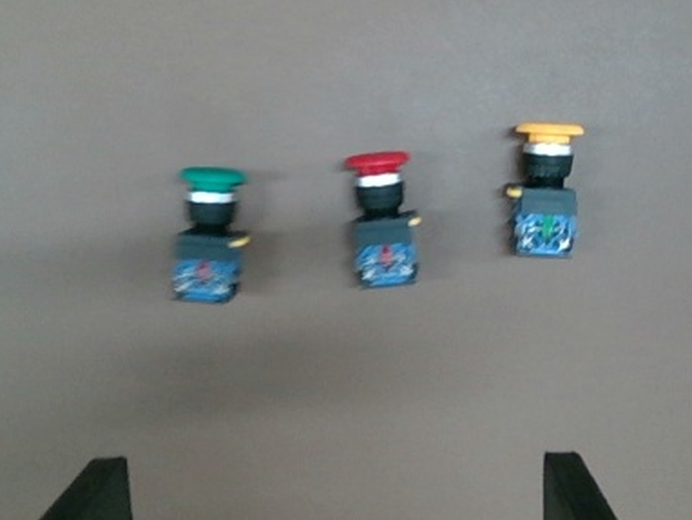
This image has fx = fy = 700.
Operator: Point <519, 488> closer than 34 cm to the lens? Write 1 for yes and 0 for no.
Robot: 0
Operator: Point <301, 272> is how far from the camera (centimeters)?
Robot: 44.3 cm or so.
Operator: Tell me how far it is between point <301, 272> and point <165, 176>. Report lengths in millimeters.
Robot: Approximately 103 mm.
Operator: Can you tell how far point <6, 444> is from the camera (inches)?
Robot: Maybe 18.5 in.
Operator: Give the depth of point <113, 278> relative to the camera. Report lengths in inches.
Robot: 17.7 in from the camera.
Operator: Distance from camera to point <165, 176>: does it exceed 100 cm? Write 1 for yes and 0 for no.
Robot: 0
